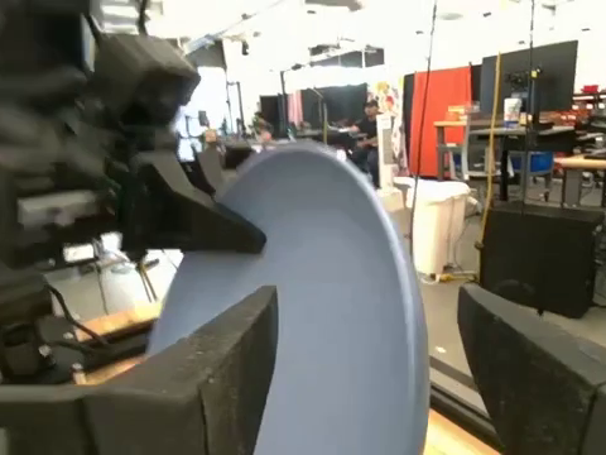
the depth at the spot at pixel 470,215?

3256 mm

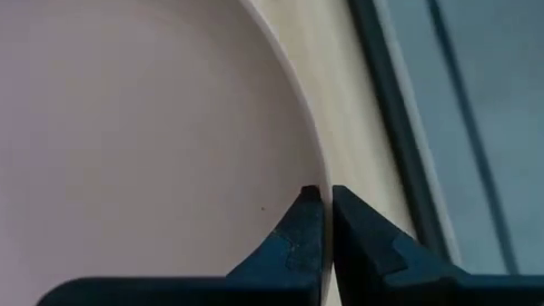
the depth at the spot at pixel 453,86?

1483 mm

